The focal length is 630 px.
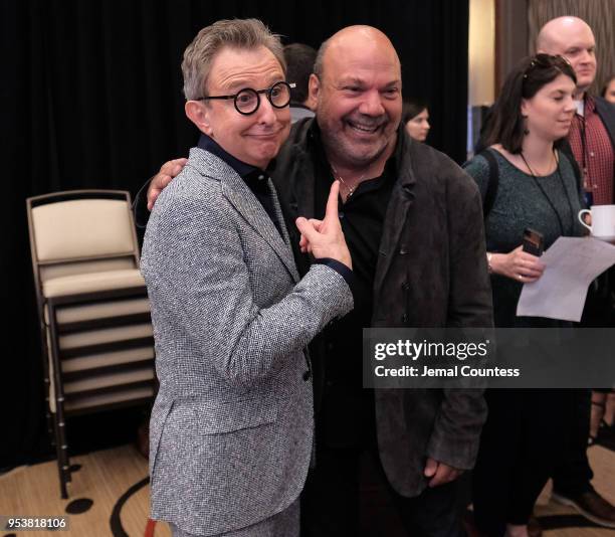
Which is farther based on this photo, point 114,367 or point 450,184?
point 114,367

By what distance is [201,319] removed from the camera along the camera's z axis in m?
1.01

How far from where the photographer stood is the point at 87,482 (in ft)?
9.55

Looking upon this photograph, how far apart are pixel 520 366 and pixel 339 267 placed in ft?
3.80

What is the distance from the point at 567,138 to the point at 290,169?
1.41 meters

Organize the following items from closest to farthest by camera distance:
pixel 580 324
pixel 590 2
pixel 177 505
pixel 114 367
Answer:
pixel 177 505
pixel 580 324
pixel 114 367
pixel 590 2

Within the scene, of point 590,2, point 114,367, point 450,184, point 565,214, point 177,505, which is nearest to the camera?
point 177,505

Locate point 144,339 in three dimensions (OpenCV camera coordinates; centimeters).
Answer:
(-76, 33, 293)

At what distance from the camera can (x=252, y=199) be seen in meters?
1.15

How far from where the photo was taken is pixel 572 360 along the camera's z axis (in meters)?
2.09

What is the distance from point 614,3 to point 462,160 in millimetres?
1268

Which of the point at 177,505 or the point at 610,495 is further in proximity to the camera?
the point at 610,495

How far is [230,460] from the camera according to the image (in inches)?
43.2

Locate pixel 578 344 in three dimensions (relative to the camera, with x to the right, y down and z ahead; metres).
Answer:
(0.95, 0.27, 2.22)

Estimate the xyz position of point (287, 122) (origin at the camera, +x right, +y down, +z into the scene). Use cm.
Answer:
(-4, -27, 116)

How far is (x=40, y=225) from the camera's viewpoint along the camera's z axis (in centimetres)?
296

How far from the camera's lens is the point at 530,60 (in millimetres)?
2035

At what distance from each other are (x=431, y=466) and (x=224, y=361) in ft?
2.32

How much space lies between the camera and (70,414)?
9.27 ft

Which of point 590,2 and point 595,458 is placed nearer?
point 595,458

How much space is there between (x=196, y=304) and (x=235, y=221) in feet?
0.53

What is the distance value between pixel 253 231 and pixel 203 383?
0.91 ft

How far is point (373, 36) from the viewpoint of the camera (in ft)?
4.64
